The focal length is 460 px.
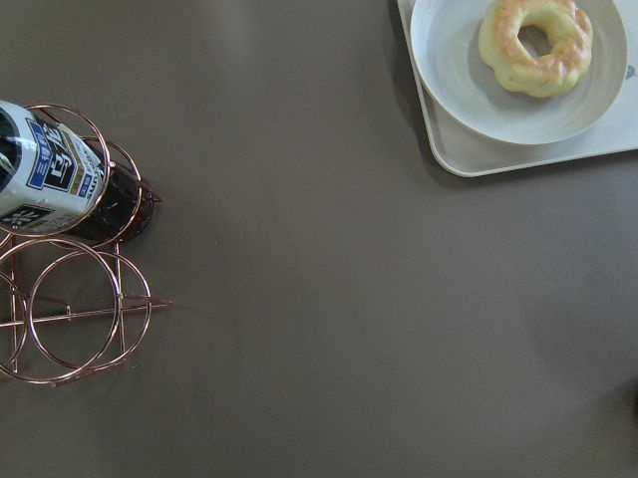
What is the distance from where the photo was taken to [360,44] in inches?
17.10

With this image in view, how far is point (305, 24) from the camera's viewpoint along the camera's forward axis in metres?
0.43

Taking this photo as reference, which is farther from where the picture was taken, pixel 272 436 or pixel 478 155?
pixel 478 155

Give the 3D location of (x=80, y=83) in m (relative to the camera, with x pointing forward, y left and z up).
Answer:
(0.417, 0.216, 0.143)

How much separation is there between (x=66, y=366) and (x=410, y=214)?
312 millimetres

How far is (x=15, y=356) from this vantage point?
37.8 cm

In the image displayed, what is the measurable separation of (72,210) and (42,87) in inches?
8.42

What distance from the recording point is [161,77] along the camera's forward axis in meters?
0.42

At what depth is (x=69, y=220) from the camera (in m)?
0.28

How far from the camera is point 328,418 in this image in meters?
0.38

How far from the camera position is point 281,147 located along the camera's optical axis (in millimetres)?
417

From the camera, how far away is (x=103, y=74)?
16.50 inches

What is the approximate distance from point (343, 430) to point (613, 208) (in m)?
0.31

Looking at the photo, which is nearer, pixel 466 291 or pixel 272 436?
pixel 272 436

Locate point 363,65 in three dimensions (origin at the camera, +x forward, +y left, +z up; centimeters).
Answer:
(43.2, -4.1, 16.4)

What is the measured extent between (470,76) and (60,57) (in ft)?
1.23

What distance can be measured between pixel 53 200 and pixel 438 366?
311 millimetres

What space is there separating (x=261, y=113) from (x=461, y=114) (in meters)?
0.18

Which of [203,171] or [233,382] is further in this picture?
[203,171]

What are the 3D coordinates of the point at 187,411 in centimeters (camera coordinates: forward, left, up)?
(37.9, 10.8, -13.9)

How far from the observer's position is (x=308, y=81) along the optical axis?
0.43 meters
